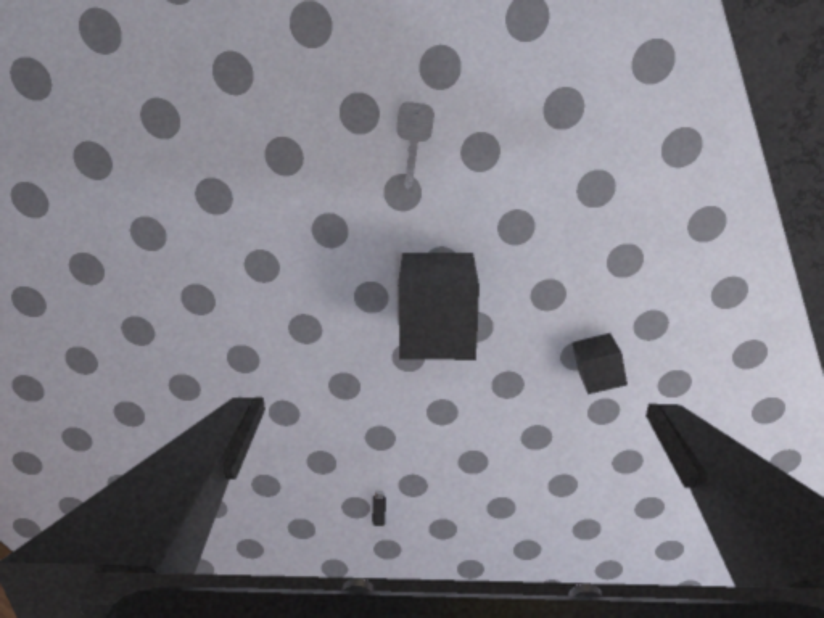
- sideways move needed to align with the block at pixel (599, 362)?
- Right by 11.8 centimetres
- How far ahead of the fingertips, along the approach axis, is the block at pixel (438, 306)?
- 21.1 centimetres
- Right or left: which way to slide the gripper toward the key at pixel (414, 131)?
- Left
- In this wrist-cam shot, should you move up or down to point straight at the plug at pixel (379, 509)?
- Down
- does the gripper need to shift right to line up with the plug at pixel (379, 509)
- No
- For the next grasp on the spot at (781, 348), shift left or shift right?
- Right
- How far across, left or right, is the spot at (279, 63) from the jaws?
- Left by 10.2 centimetres
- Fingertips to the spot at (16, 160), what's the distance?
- 39.5 centimetres
